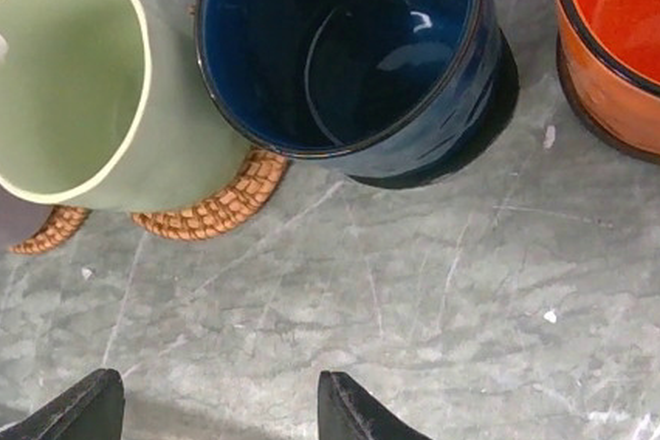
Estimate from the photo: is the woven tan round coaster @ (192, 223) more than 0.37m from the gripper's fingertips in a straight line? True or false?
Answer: false
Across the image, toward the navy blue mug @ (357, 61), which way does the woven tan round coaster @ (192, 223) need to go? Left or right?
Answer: right
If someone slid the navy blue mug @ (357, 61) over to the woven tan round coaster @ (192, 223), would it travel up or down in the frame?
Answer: down
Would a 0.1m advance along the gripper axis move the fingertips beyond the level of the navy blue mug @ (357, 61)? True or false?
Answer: false
